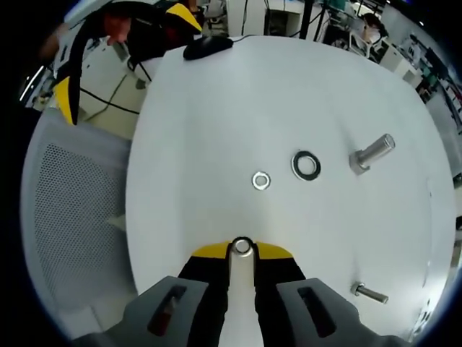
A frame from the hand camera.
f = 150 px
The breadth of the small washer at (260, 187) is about 2 centimetres.
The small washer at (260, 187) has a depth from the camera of 15 centimetres.
